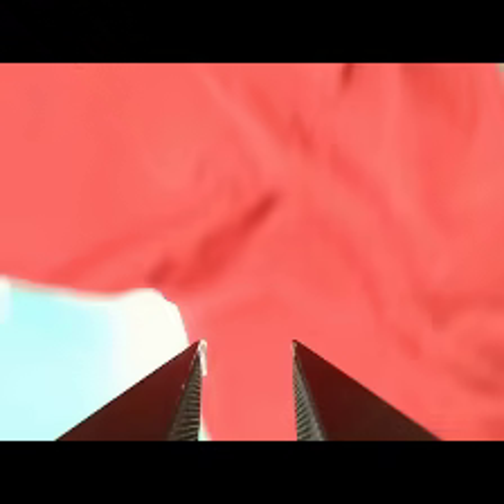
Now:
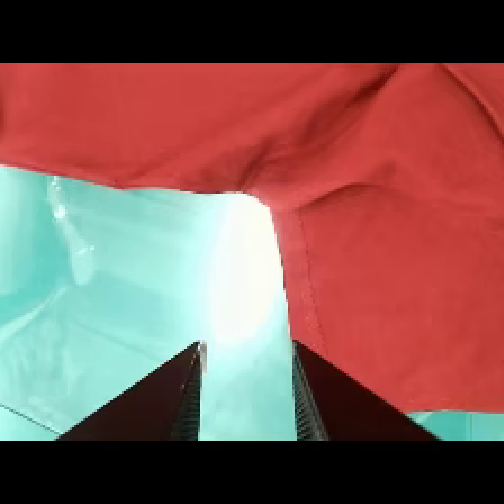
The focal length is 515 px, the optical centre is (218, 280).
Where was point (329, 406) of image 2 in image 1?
on the gripper
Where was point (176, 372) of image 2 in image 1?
on the gripper
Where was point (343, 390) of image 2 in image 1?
on the gripper
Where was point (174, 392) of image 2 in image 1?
on the gripper
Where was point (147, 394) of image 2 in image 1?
on the gripper
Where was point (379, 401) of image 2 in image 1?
on the gripper
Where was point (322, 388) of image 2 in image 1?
on the gripper
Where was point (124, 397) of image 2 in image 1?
on the gripper
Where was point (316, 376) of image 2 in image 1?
on the gripper
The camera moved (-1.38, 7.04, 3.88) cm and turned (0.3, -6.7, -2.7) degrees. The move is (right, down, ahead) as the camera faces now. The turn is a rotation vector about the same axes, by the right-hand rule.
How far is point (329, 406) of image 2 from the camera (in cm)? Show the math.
Match in image 1: it moves with the camera, so can't triangulate
Depth by eye ≈ 12.3 cm
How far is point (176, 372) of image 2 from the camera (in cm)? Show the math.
Match in image 1: it moves with the camera, so can't triangulate
Depth by eye ≈ 14.0 cm
